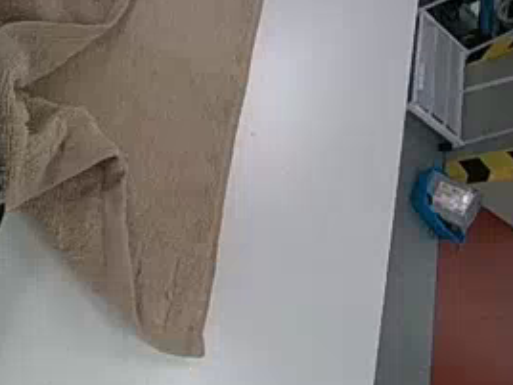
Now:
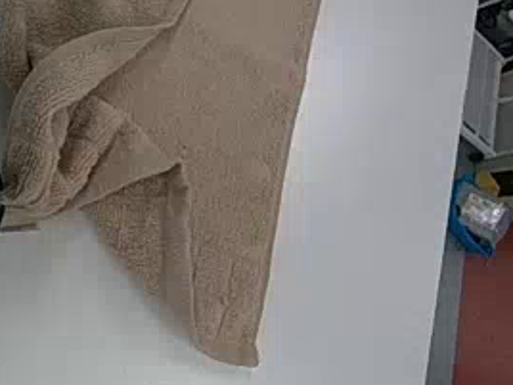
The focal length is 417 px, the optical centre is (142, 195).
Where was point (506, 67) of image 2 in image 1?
[469, 59]
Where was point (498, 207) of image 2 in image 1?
[467, 194]
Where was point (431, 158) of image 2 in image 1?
[375, 151]
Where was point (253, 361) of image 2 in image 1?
[199, 351]
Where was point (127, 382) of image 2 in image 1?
[75, 377]
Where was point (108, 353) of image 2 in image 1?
[55, 350]
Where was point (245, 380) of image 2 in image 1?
[193, 370]
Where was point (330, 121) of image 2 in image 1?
[273, 120]
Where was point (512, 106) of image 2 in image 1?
[475, 95]
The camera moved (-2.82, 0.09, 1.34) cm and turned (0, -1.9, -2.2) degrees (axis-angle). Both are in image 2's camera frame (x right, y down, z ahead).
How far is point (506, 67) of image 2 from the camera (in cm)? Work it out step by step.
In image 1: (469, 59)
Lens distortion: small
Without the rotation = (469, 59) rotated by (0, 1.9, 2.2) degrees = (497, 69)
Disparity in x = 497 − 506 = -9 px, too small to triangulate
Depth ≈ 202.7 cm
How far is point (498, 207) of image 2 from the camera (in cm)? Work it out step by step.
In image 1: (467, 194)
Lens distortion: too large to triangulate
Depth ≈ 172.6 cm
